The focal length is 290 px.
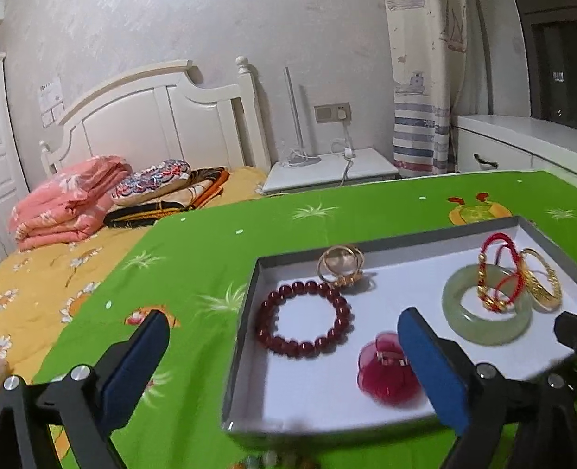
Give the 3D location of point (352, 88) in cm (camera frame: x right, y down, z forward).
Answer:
(31.5, -70.8, 124.0)

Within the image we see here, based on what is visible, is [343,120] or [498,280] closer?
[498,280]

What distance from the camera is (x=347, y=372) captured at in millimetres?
176

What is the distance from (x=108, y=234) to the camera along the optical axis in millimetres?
1018

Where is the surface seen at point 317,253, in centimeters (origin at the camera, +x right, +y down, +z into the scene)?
(2.7, 1.7, 26.6)

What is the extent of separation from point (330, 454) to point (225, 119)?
4.632 feet

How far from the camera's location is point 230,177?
128.8 centimetres

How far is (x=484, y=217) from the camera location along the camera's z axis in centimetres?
31.3

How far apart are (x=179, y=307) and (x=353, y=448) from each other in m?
0.212

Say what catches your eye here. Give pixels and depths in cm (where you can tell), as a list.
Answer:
- yellow bed [6, 299]
- red cord bracelet [495, 253]
- dark red bead bracelet [308, 288]
- jade bangle [489, 334]
- grey tray [390, 248]: 26.1 cm
- gold bangle [544, 294]

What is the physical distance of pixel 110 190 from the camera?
121.1 cm

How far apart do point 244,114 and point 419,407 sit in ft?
4.571

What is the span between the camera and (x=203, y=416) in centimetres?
16.0

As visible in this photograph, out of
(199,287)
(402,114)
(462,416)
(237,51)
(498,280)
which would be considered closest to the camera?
(462,416)

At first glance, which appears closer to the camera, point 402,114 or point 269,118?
point 402,114

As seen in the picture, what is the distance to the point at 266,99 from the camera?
4.228ft

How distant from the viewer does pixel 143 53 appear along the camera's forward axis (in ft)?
3.829

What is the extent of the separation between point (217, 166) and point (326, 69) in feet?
2.427
